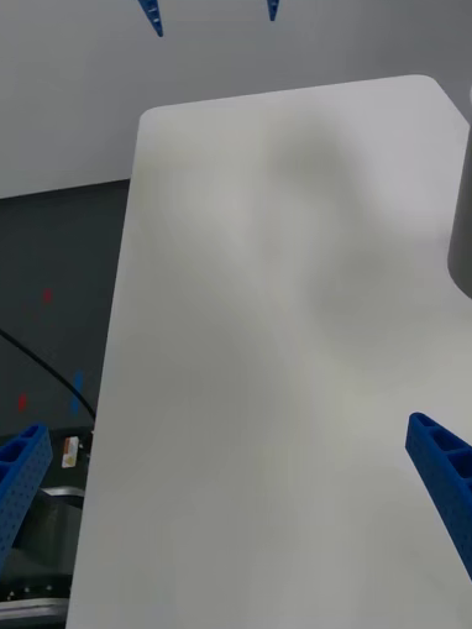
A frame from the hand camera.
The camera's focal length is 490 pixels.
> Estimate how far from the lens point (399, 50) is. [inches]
69.0 inches
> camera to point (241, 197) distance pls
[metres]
0.768 metres
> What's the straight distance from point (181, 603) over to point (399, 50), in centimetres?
192.9 centimetres
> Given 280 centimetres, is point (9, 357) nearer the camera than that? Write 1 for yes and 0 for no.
1
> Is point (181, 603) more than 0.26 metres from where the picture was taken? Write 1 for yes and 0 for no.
1
